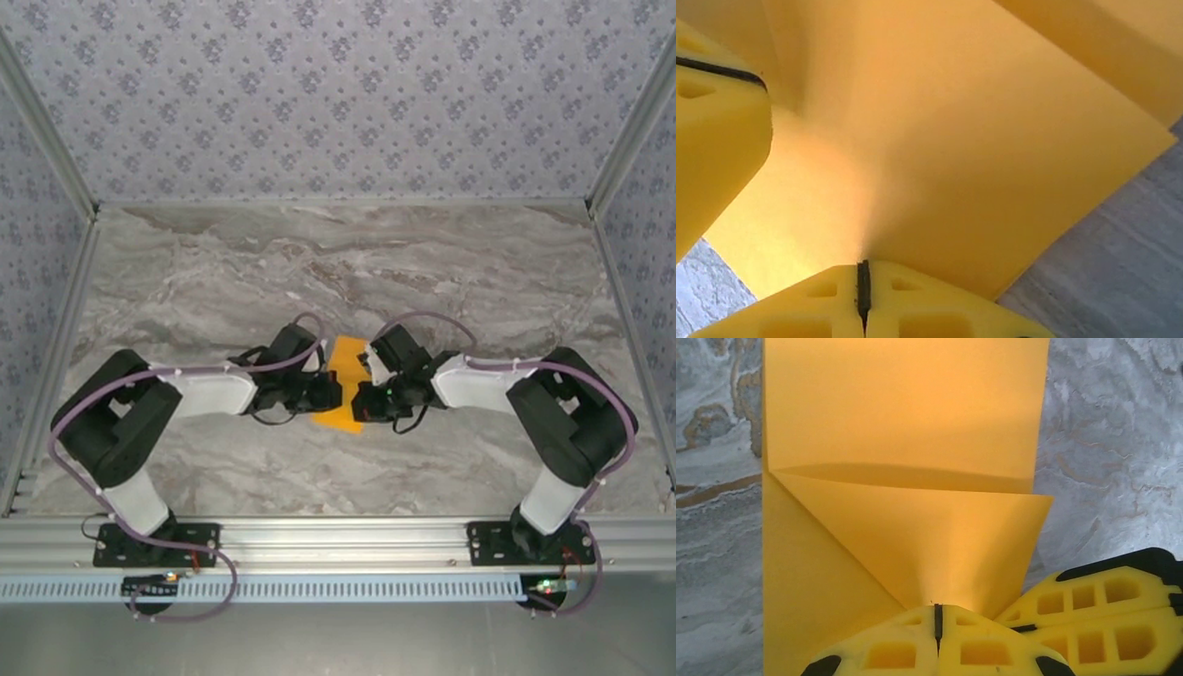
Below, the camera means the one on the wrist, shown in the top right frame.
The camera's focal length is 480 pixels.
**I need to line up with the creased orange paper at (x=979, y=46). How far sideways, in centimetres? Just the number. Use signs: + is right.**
+1.7

